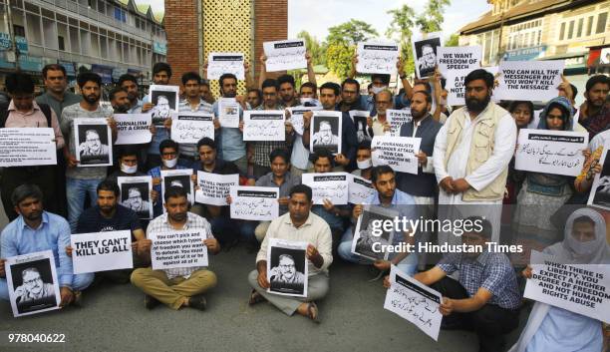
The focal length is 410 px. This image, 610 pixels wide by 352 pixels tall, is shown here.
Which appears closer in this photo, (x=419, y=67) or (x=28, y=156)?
(x=28, y=156)

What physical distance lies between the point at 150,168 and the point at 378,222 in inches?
129

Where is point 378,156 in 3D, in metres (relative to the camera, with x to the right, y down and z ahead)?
(0.83, -0.23, 4.62)

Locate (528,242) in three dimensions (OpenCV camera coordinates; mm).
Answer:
(2385, 712, 4324)

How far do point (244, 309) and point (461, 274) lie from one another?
209 cm

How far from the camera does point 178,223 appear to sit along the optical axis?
13.7 ft

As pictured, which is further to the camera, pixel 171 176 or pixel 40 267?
pixel 171 176

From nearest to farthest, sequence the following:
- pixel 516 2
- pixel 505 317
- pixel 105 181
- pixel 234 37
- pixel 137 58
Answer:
pixel 505 317 → pixel 105 181 → pixel 234 37 → pixel 516 2 → pixel 137 58

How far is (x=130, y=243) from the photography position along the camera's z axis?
3.96 meters

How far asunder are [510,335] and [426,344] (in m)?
0.84

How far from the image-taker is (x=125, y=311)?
3982 millimetres

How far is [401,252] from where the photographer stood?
4.32 m

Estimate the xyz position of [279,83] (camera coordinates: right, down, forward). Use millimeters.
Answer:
(-360, -1314, 5750)

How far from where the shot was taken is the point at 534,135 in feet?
13.5

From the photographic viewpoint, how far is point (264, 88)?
556cm

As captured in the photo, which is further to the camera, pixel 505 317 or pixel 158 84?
pixel 158 84

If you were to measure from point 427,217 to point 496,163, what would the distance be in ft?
3.58

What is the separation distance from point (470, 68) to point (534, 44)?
32.7 meters

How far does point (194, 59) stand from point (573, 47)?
26.2 metres

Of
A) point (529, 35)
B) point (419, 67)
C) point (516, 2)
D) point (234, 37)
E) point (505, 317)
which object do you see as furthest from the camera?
point (516, 2)

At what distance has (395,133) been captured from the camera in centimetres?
506

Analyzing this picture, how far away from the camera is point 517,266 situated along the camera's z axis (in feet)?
13.8

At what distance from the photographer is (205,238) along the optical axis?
3982 millimetres
